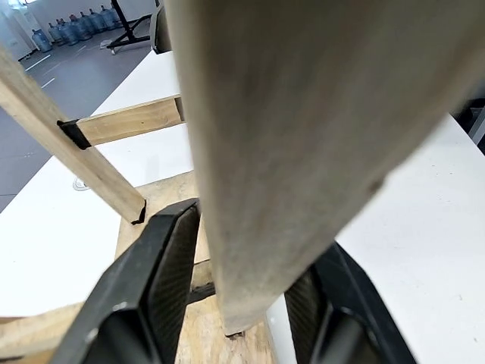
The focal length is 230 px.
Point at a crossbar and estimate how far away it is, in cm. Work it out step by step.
Position in the image: (125, 122)
Edges: (127, 107), (134, 135)
Apparent span = sqrt((134 - 127)^2 + (135 - 107)^2) = 29 px
Actual span ≈ 2.3 cm
Depth = focal length * actual span / apparent span = 230 * 2.3 / 29 = 18.2 cm
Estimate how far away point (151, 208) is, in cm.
26.6
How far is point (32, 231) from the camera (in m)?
0.340
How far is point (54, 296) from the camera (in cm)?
26.4
